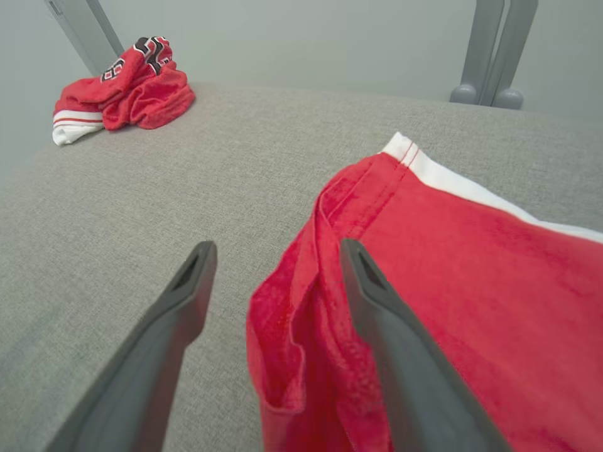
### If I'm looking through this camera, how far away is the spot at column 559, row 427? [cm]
The camera is 10.2 centimeters from the spot at column 559, row 427.

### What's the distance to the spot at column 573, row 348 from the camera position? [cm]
11.6 centimeters from the camera.

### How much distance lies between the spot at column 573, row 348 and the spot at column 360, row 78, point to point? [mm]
Looks like 616 millimeters.

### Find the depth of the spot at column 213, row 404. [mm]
About 158 millimeters.

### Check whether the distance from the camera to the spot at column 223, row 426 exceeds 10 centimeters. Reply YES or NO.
YES

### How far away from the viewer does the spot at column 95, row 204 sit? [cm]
Around 28.0 centimeters.

